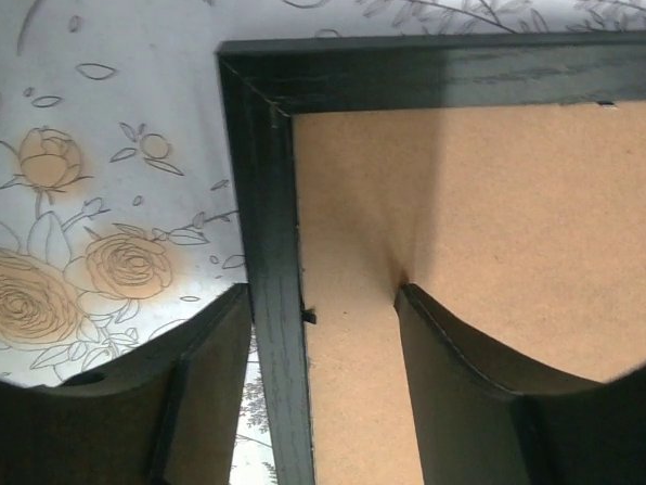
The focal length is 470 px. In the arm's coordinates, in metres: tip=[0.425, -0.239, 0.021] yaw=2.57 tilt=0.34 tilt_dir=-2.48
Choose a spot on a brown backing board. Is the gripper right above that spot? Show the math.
Brown backing board: at (588, 221)
Going straight down, the gripper lands at: (328, 280)
Offset right in the image ≈ 0.082 m
Offset up in the image ≈ 0.020 m
Image right, in the arm's axes = (cos(yaw), sin(yaw)) = (cos(2.57), sin(2.57)) = (-0.841, 0.541)
Image up, in the arm's axes = (-sin(yaw), cos(yaw)) = (-0.541, -0.841)
Move = offset right × image right + offset up × image up = 0.082 × (-0.841, 0.541) + 0.020 × (-0.541, -0.841) = (-0.080, 0.028) m
Goal = tip + move = (0.425, -0.239) + (-0.080, 0.028) = (0.345, -0.211) m
Distance to move = √((-0.080)² + 0.028²) = 0.085 m
Lined up (within 0.02 m)? 0.085 ≥ 0.02, so no
